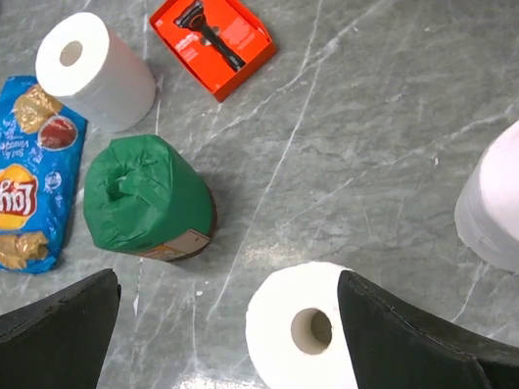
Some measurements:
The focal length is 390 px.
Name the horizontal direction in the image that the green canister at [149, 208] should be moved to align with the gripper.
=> right
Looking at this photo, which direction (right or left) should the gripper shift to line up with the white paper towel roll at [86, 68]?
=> left
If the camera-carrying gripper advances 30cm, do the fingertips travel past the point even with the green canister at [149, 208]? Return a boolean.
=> true
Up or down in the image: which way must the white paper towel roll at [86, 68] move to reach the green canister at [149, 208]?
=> down
